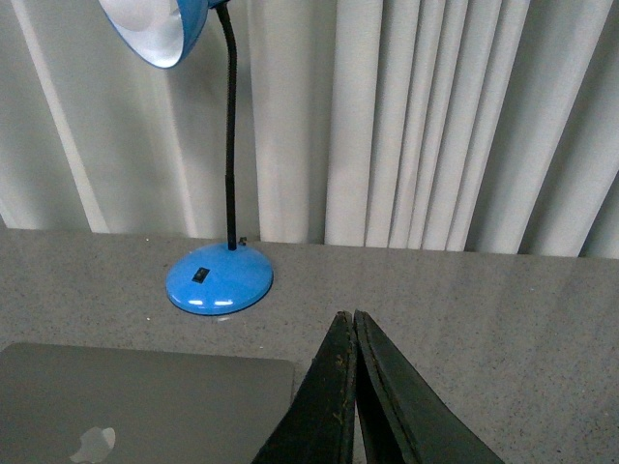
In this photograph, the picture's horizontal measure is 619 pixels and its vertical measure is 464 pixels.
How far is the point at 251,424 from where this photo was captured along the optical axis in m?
0.335

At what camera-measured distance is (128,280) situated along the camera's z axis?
1.695ft

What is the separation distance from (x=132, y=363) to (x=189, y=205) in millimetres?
260

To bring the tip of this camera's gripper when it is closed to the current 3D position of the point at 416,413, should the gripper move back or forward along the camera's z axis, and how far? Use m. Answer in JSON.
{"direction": "back", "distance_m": 0.035}

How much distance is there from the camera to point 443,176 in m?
0.518

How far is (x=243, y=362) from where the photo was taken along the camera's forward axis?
0.389 m

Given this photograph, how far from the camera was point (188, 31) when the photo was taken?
31.3cm

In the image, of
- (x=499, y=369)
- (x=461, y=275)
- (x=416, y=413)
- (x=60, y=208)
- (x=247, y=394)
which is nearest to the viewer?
(x=416, y=413)

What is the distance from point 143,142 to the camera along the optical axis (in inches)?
22.69

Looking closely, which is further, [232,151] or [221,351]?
[232,151]

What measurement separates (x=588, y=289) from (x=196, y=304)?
0.509 m

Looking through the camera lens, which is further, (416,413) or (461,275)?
(461,275)

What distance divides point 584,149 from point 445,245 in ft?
0.713

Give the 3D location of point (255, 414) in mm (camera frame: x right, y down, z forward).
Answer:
(-49, 159, 342)

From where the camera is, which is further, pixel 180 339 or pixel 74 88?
pixel 74 88

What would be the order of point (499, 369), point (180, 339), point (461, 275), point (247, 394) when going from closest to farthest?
point (247, 394)
point (499, 369)
point (180, 339)
point (461, 275)

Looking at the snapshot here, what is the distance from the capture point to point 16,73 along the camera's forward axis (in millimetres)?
518

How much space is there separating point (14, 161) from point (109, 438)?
0.467 meters

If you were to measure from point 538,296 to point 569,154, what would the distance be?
19.9 centimetres

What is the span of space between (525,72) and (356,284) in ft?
1.101

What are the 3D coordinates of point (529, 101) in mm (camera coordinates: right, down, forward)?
(273, -169, 476)

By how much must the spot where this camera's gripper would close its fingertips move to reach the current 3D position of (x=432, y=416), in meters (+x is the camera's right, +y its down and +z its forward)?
(0.013, 0.008, -0.036)

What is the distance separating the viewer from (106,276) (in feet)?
1.714

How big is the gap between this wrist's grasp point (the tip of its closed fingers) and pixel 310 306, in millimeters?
381

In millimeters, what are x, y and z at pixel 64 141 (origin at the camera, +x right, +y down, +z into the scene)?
(-343, -133, 533)

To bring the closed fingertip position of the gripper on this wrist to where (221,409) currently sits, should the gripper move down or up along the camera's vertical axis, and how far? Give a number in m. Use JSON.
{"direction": "down", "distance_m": 0.134}

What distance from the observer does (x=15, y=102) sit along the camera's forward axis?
536 mm
